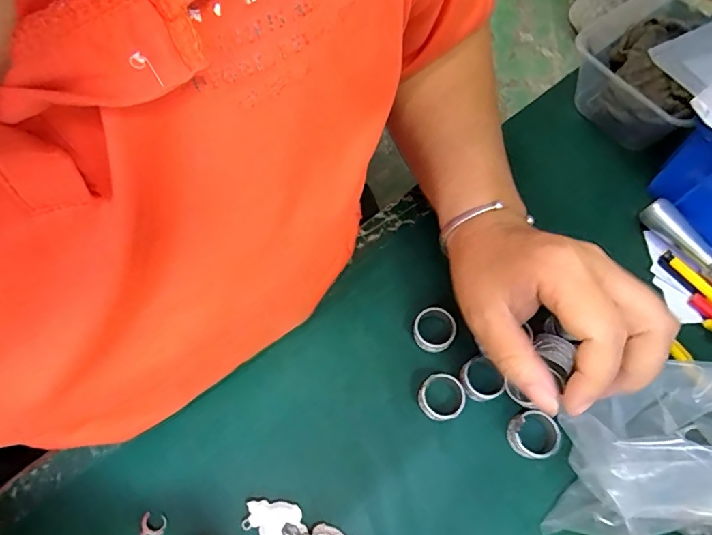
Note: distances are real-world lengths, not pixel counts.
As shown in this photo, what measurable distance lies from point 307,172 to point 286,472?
0.622ft

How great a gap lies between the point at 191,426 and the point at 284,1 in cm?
25.2

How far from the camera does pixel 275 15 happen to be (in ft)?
0.495

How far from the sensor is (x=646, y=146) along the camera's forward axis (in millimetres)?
369

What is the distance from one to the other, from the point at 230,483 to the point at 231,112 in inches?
8.83

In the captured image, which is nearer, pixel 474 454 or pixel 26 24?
pixel 26 24

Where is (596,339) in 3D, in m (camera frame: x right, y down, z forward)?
(0.103, 0.031, 0.195)

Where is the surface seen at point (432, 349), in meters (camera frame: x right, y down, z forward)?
(0.051, 0.055, 0.305)

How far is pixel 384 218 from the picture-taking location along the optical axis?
14.09 inches

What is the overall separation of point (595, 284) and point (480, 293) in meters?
0.053

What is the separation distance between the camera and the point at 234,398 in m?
0.300

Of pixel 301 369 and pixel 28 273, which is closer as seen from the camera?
pixel 28 273

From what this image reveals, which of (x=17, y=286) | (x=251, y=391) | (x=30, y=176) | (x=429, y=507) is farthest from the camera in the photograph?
(x=251, y=391)

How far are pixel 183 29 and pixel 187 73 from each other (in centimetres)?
1.2

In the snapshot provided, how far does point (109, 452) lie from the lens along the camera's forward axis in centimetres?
28.5

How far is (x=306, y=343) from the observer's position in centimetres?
31.5

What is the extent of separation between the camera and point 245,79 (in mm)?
157

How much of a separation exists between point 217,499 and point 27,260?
7.29 inches

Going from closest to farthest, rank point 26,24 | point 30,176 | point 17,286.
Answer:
point 26,24, point 30,176, point 17,286

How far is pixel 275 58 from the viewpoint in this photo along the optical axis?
15.8cm

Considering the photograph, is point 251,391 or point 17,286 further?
point 251,391

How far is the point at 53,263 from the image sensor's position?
0.168 m

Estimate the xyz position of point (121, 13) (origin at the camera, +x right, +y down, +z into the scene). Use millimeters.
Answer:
(-66, -71, 127)
